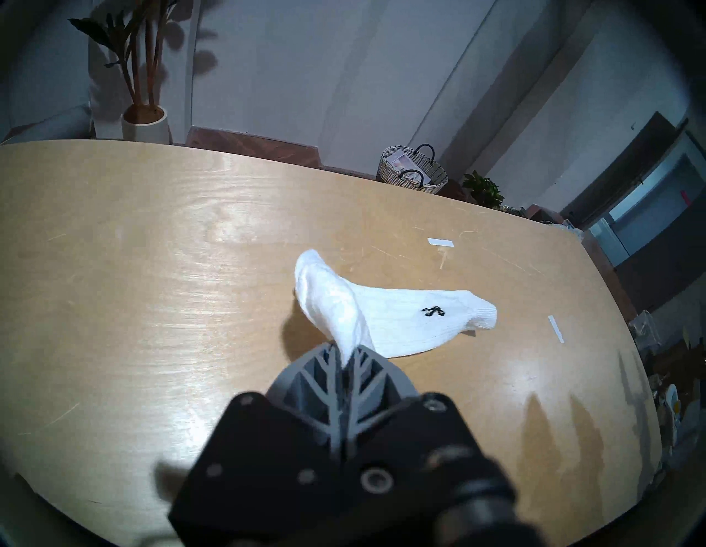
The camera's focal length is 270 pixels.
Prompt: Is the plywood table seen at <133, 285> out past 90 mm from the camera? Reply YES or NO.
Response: YES.

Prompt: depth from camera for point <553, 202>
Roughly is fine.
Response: ~2927 mm.

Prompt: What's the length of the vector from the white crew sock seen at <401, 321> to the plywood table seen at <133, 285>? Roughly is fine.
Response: ~226 mm.

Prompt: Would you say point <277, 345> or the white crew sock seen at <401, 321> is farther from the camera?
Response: The white crew sock seen at <401, 321>.

